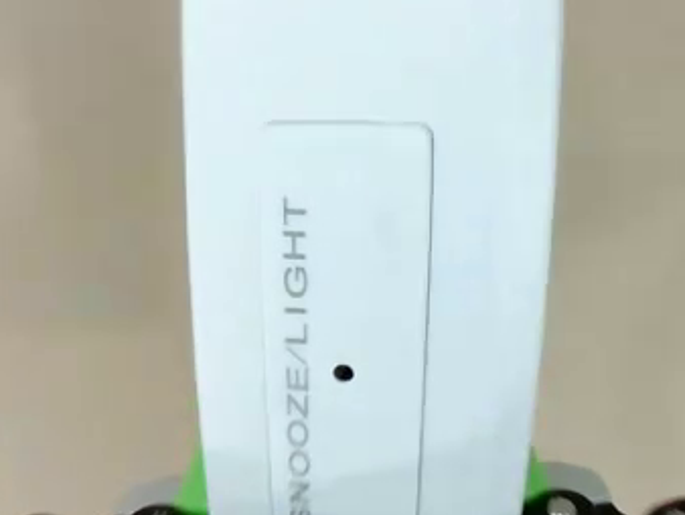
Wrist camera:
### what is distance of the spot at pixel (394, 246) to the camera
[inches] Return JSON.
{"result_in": 4}

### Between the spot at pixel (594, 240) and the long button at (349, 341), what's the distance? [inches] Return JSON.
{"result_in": 7}

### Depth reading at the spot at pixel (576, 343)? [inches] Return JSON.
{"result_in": 10}

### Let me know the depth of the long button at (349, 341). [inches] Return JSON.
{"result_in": 4}

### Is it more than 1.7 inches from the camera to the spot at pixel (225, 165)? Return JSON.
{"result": true}

